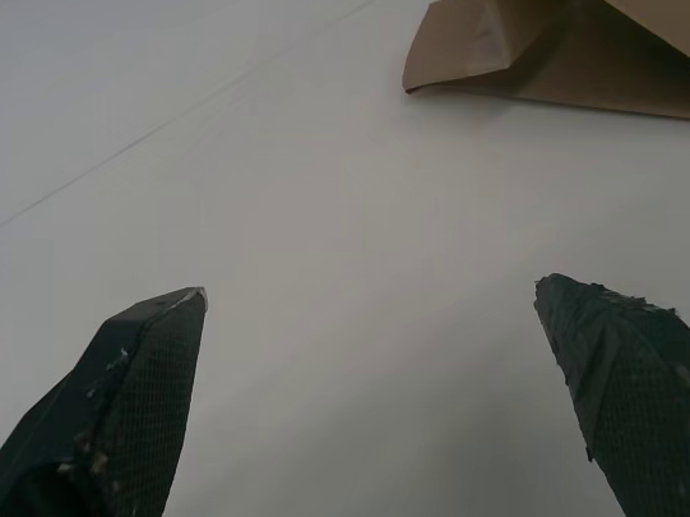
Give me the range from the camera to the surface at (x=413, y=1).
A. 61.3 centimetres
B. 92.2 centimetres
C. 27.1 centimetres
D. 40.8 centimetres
C.
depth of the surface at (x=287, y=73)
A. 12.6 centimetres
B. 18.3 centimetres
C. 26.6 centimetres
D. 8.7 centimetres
C.
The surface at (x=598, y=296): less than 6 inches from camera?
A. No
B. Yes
B.
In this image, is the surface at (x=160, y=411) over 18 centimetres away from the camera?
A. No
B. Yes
A.
